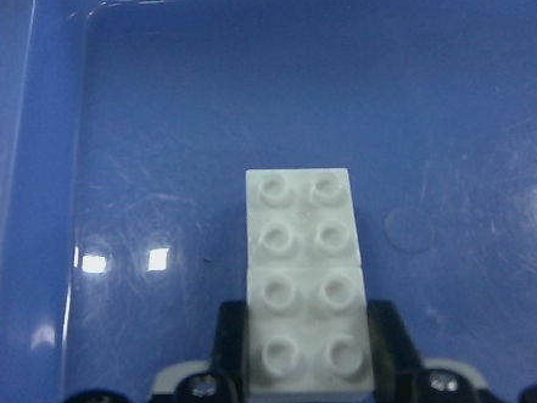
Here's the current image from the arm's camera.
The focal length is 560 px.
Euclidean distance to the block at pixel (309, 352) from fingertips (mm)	17
